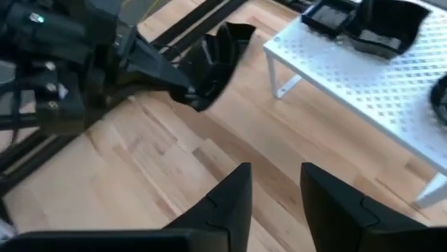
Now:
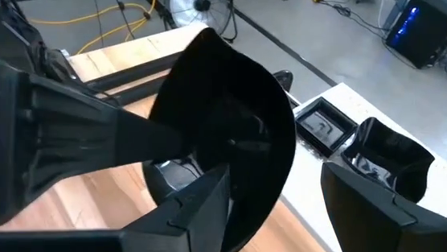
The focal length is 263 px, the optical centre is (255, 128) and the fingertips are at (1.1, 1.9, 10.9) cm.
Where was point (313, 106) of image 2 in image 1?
[319, 2]
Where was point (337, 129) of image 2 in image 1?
[341, 13]
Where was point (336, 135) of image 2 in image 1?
[341, 18]
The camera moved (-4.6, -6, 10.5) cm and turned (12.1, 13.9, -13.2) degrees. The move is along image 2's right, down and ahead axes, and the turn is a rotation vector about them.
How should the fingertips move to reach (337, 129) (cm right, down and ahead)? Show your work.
Match in image 1: (341, 13)
Lens distortion: small
Without the rotation = (341, 13) rotated by (-12.1, -13.9, 13.2) degrees = (287, 91)
Shift in x = 287 - 337 = -50 px
Pixels from centre = 287 - 255 = 32 px
Depth = (focal length · move right - pixels from centre · move ahead) / shift = (263 · (-4.6) - 32 · 10.5) / (-50) = (-1209.8 - 336) / (-50) = -1545.8 / (-50) = 30.9 cm
Right of the camera = (x - centre x) · depth / focal length = (337 - 255) · 30.9 / 263 = 9.6 cm
Down from the camera = (y - centre y) · depth / focal length = (129 - 128) · 30.9 / 263 = 0.1 cm
From the fingertips = (right, down, depth) - fingertips = (9.6, 0.1, 30.9) - (1.1, 1.9, 10.9) = (8.5, -1.8, 20.0) cm
Between the fingers? no
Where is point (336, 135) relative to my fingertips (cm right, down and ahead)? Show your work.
Match in image 1: (341, 18)
Lens distortion: small
Without the rotation = (341, 18) rotated by (-12.1, -13.9, 13.2) degrees = (286, 95)
Shift in x = 286 - 336 = -50 px
Pixels from centre = 286 - 255 = 31 px
Depth = (focal length · move right - pixels from centre · move ahead) / shift = (263 · (-4.6) - 31 · 10.5) / (-50) = (-1209.8 - 325.5) / (-50) = -1535.3 / (-50) = 30.7 cm
Right of the camera = (x - centre x) · depth / focal length = (336 - 255) · 30.7 / 263 = 9.5 cm
Down from the camera = (y - centre y) · depth / focal length = (135 - 128) · 30.7 / 263 = 0.8 cm
From the fingertips = (right, down, depth) - fingertips = (9.5, 0.8, 30.7) - (1.1, 1.9, 10.9) = (8.4, -1.1, 19.8) cm
Between the fingers? no
